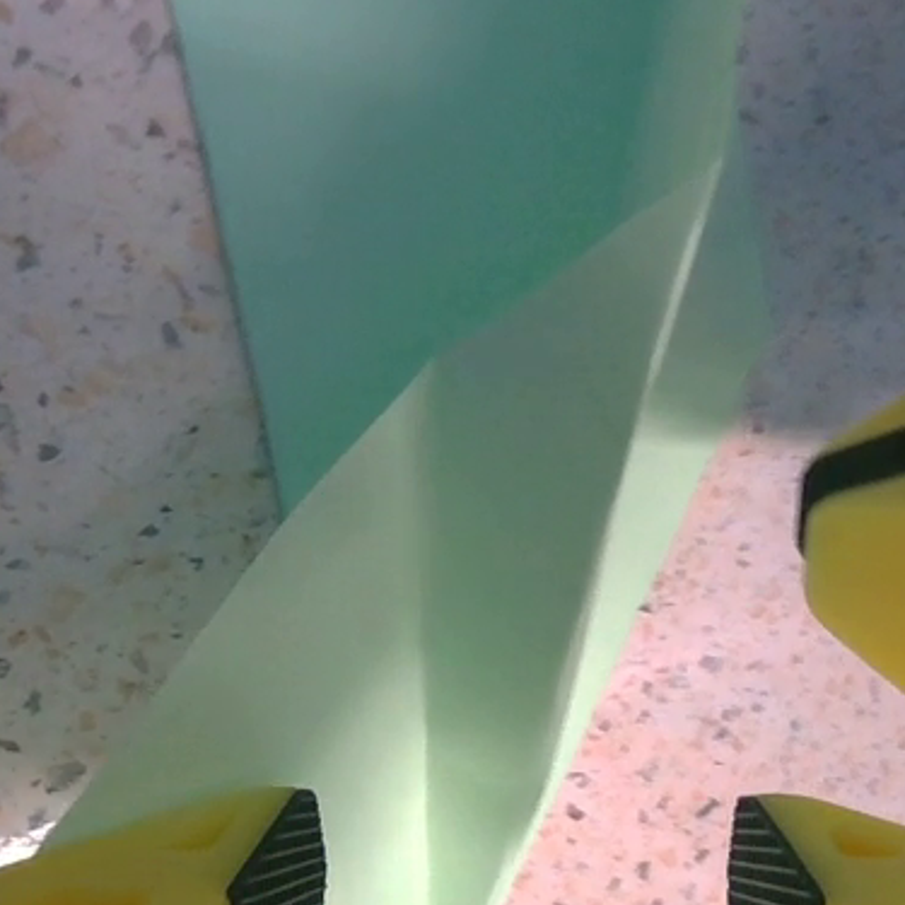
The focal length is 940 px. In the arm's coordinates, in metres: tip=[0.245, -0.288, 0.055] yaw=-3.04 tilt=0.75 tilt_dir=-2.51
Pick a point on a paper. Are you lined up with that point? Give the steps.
Paper: at (413, 647)
Where the gripper would land if it went straight down: (331, 717)
Error right in the picture: about 0.014 m
Error up in the picture: about 0.008 m
Picture right, in the arm's axes = (cos(yaw), sin(yaw)) = (cos(-3.04), sin(-3.04)) = (-0.995, -0.101)
Picture up, in the arm's axes = (-sin(yaw), cos(yaw)) = (0.101, -0.995)
Move = error right * picture right + error up * picture up = 0.014 * (-0.995, -0.101) + 0.008 * (0.101, -0.995) = (-0.013, -0.009) m
New position = tip + move = (0.245, -0.288) + (-0.013, -0.009) = (0.232, -0.297) m
Distance to move = sqrt((-0.013)^2 + (-0.009)^2) = 0.016 m
Lined up (within 0.02 m)? 0.016 < 0.02, so yes
